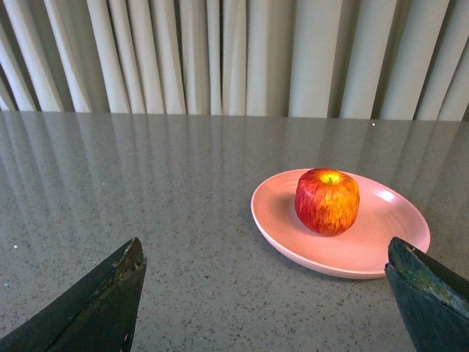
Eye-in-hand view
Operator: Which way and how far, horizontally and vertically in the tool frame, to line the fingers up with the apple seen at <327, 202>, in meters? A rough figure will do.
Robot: right: 0.09 meters; down: 0.10 meters
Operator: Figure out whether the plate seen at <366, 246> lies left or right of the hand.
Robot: right
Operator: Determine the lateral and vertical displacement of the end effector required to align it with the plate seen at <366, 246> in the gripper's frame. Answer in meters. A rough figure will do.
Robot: right: 0.14 meters; down: 0.15 meters
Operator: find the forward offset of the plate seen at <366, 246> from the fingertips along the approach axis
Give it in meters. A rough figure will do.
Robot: approximately 0.16 meters
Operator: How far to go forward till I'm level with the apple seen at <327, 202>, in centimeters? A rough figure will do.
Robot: approximately 17 centimeters
